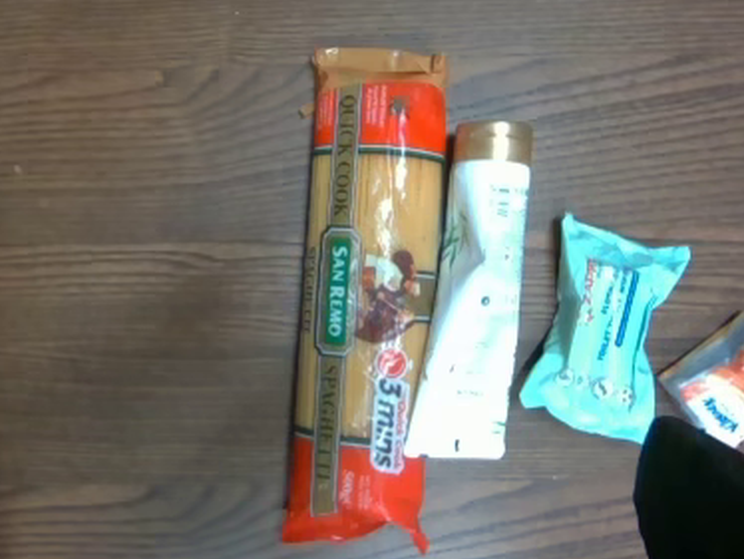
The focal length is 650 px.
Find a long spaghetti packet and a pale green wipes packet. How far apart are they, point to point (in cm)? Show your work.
Long spaghetti packet: pixel (372, 241), depth ≈ 40.4 cm
Pale green wipes packet: pixel (589, 380), depth ≈ 39.7 cm
Gap in the image plane ≈ 15.8 cm
Depth gap = 40.4 - 39.7 = 0.7 cm
Straight-line distance = √(gap in the image plane² + depth gap²) = √(15.8² + 0.7²) = 15.8 cm
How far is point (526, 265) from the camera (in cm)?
43.4
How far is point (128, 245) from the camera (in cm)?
45.0
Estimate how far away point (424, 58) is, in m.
0.42
